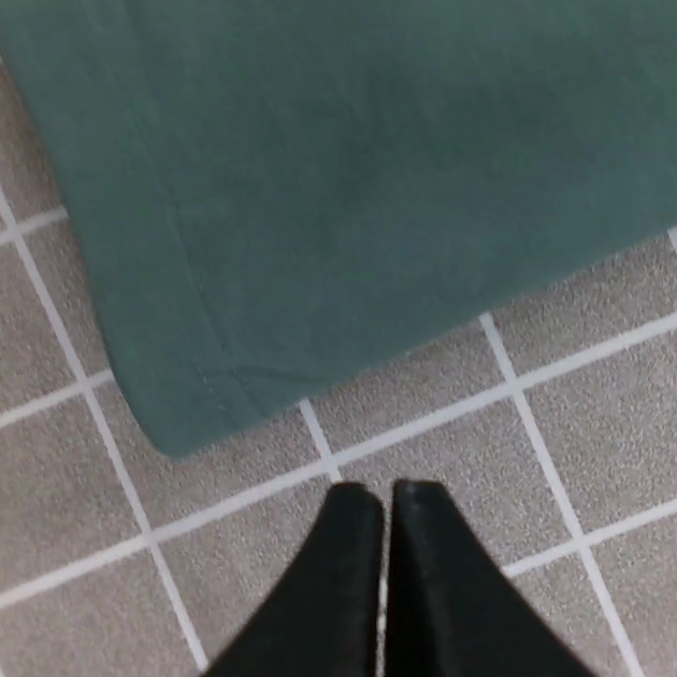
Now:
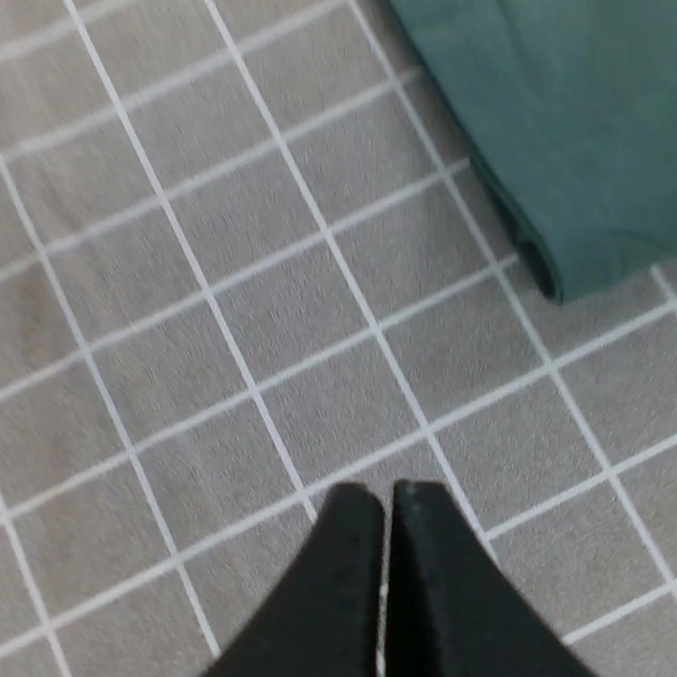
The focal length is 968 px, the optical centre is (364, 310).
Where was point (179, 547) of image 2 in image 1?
[155, 522]
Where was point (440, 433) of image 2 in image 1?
[531, 392]
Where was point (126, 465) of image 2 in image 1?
[80, 404]
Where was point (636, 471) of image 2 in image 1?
out of view
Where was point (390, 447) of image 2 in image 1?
[458, 407]
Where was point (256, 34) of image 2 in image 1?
out of view
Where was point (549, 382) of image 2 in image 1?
out of view
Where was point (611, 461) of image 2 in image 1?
out of view
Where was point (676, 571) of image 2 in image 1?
out of view
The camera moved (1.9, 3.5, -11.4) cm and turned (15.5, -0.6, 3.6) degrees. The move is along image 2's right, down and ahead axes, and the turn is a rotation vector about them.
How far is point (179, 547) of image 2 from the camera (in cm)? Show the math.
In image 1: (155, 522)
Lens distortion: small
Corrected for the turn = (155, 522) rotated by (-15.5, 0.6, -3.6) degrees = (168, 835)
Parallax in y = 835 − 547 = 288 px
Pixels from centre = 835 − 310 = 525 px
Depth = (focal length × move down − pixels from centre × move ahead) ÷ parallax = (968 × 3.5 − 525 × (-11.4)) ÷ 288 = (3388 − (-5985)) ÷ 288 = 9373 ÷ 288 = 32.5 cm
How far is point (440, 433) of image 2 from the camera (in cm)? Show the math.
In image 1: (531, 392)
Lens distortion: small
Corrected for the turn = (531, 392) rotated by (-15.5, 0.6, -3.6) degrees = (566, 657)
Parallax in y = 657 − 433 = 224 px
Pixels from centre = 657 − 310 = 347 px
Depth = (focal length × move down − pixels from centre × move ahead) ÷ parallax = (968 × 3.5 − 347 × (-11.4)) ÷ 224 = (3388 − (-3955.8)) ÷ 224 = 7343.8 ÷ 224 = 32.8 cm
